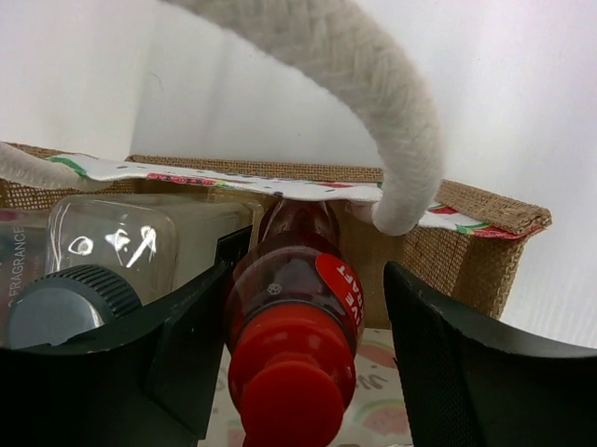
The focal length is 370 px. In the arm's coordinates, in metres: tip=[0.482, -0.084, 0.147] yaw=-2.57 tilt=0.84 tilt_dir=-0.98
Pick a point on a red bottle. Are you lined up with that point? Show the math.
Red bottle: at (295, 298)
Going straight down, the gripper lands at: (305, 270)
Error right in the image ≈ -0.001 m
Error up in the image ≈ 0.002 m
Image right, in the arm's axes = (cos(yaw), sin(yaw)) = (cos(-2.57), sin(-2.57)) = (-0.841, -0.541)
Image up, in the arm's axes = (-sin(yaw), cos(yaw)) = (0.541, -0.841)
Move = error right * image right + error up * image up = -0.001 * (-0.841, -0.541) + 0.002 * (0.541, -0.841) = (0.002, -0.001) m
Goal = tip + move = (0.482, -0.084) + (0.002, -0.001) = (0.484, -0.085) m
Length of the move = sqrt(0.002^2 + (-0.001)^2) = 0.002 m
Lined up (within 0.02 m)? 0.002 < 0.02, so yes
